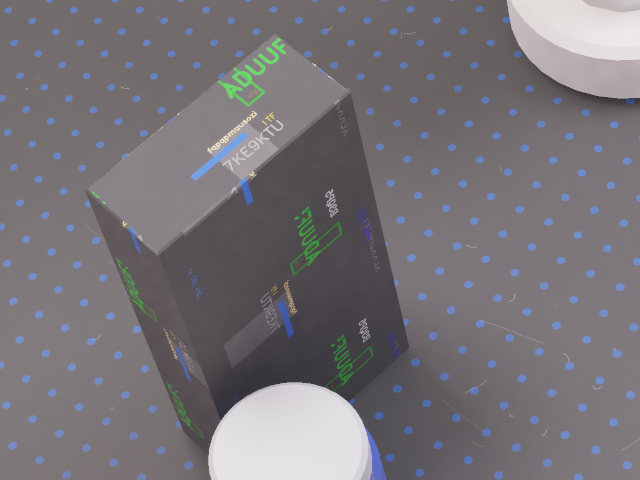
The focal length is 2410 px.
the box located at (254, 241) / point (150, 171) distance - 4.7 centimetres
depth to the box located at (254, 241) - 84.0 centimetres
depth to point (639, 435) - 93.7 centimetres
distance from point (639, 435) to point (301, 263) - 16.1 centimetres
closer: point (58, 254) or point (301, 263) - Point (301, 263)
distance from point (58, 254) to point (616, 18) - 25.6 centimetres
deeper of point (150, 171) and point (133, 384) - Point (133, 384)
